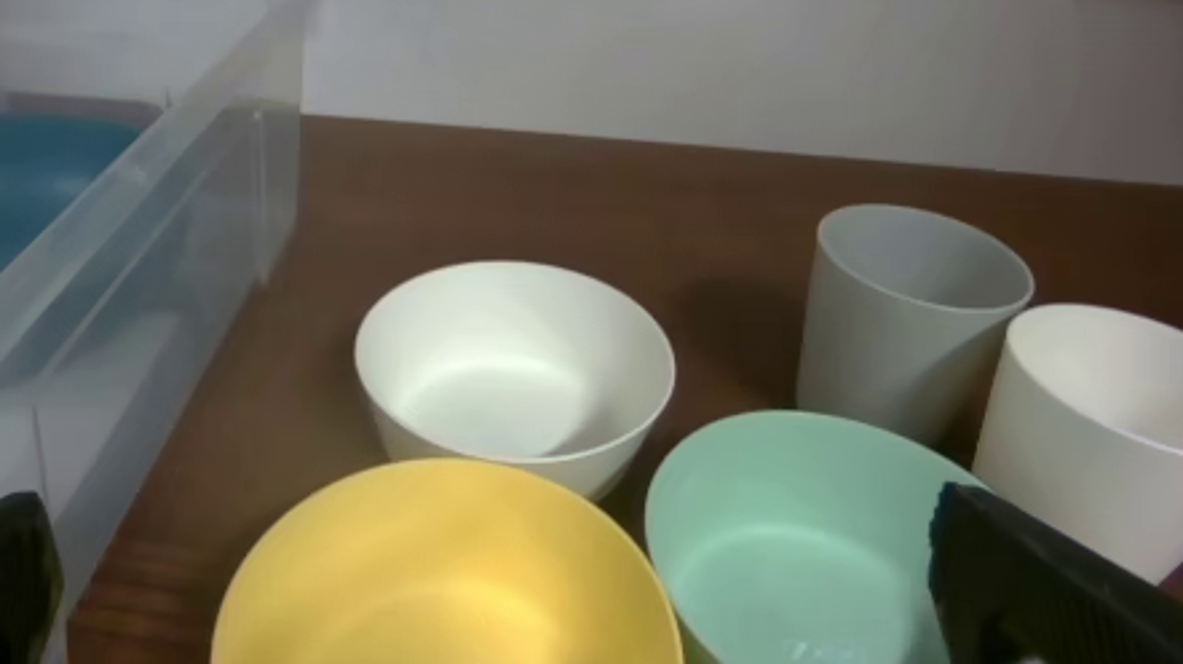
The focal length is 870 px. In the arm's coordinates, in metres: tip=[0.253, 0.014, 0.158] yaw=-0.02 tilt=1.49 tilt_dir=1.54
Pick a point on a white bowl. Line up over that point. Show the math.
White bowl: pixel (515, 357)
Going straight down, the gripper lands: below the picture
Gap right in the picture ≈ 0.024 m
Gap up in the picture ≈ 0.239 m
Picture right, in the arm's axes = (cos(yaw), sin(yaw)) = (cos(-0.02), sin(-0.02)) = (1.000, -0.020)
Picture up, in the arm's axes = (-sin(yaw), cos(yaw)) = (0.020, 1.000)
Move = gap right × picture right + gap up × picture up = 0.024 × (1.000, -0.020) + 0.239 × (0.020, 1.000) = (0.029, 0.239) m
New position = tip + move = (0.253, 0.014) + (0.029, 0.239) = (0.282, 0.253) m
Distance to move = √(0.029² + 0.239²) = 0.241 m
Lined up before moving (within 0.02 m)? 0.241 ≥ 0.02, so no
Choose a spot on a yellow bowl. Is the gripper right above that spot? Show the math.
Yellow bowl: pixel (442, 587)
Going straight down, the gripper lands: below the picture
Gap right in the picture ≈ -0.002 m
Gap up in the picture ≈ 0.121 m
Picture right, in the arm's axes = (cos(yaw), sin(yaw)) = (cos(-0.02), sin(-0.02)) = (1.000, -0.020)
Picture up, in the arm's axes = (-sin(yaw), cos(yaw)) = (0.020, 1.000)
Move = gap right × picture right + gap up × picture up = -0.002 × (1.000, -0.020) + 0.121 × (0.020, 1.000) = (0.000, 0.121) m
New position = tip + move = (0.253, 0.014) + (0.000, 0.121) = (0.253, 0.135) m
Distance to move = √(0.000² + 0.121²) = 0.121 m
Lined up (within 0.02 m)? 0.121 ≥ 0.02, so no
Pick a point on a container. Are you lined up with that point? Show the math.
Container: pixel (92, 12)
Going straight down, the gripper lands: below the picture
Gap right in the picture ≈ -0.200 m
Gap up in the picture ≈ 0.384 m
Picture right, in the arm's axes = (cos(yaw), sin(yaw)) = (cos(-0.02), sin(-0.02)) = (1.000, -0.020)
Picture up, in the arm's axes = (-sin(yaw), cos(yaw)) = (0.020, 1.000)
Move = gap right × picture right + gap up × picture up = -0.200 × (1.000, -0.020) + 0.384 × (0.020, 1.000) = (-0.192, 0.388) m
New position = tip + move = (0.253, 0.014) + (-0.192, 0.388) = (0.061, 0.402) m
Distance to move = √((-0.192)² + 0.388²) = 0.433 m
Lined up (within 0.02 m)? 0.433 ≥ 0.02, so no
